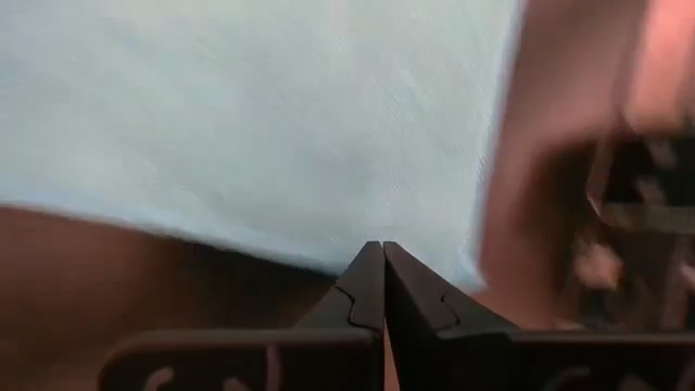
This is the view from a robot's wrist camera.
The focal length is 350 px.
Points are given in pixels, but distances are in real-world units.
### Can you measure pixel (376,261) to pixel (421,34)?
I get 8.8 centimetres.

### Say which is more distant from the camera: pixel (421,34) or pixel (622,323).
The more distant is pixel (622,323).

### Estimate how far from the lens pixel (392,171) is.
Close to 12.5 centimetres.

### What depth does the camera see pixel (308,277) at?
It's about 11.3 centimetres away.

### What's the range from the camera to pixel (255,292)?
It's roughly 10.6 centimetres from the lens.

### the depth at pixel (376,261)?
Depth: 8.9 centimetres.

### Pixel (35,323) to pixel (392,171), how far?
approx 10.7 centimetres

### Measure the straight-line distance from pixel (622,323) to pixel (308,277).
13.7 centimetres

